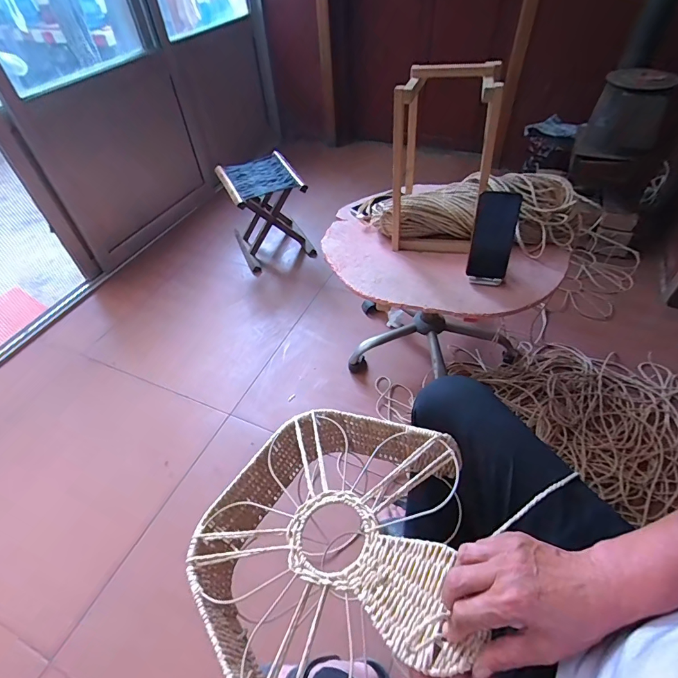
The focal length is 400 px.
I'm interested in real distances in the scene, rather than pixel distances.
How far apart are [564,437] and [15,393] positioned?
1.501 meters

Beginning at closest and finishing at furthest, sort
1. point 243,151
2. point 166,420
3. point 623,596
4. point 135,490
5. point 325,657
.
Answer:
point 623,596 < point 325,657 < point 135,490 < point 166,420 < point 243,151

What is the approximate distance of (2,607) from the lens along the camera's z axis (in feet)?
2.719

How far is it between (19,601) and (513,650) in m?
0.988

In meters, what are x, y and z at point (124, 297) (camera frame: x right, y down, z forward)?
(-0.779, -0.150, 1.457)

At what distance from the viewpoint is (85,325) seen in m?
1.360

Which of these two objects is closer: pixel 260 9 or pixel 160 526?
pixel 160 526

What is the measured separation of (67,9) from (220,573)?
1.773 meters

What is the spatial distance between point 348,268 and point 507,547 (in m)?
0.636

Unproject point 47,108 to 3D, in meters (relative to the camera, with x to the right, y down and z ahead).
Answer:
(-0.953, -0.752, 1.311)

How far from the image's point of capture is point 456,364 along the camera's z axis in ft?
3.819

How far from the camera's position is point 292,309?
4.536ft

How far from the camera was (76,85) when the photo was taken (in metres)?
1.316

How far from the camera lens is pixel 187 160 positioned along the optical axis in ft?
5.619

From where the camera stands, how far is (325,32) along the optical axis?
1718mm

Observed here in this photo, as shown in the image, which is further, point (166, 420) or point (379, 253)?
point (166, 420)

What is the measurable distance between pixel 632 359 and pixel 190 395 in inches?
50.47

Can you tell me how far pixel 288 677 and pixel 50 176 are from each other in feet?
4.957

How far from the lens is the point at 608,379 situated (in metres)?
1.102

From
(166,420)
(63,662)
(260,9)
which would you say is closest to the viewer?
(63,662)

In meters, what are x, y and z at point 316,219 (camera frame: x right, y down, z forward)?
(-0.107, -0.576, 1.933)

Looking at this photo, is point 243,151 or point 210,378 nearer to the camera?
point 210,378

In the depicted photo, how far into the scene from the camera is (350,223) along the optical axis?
1.016m
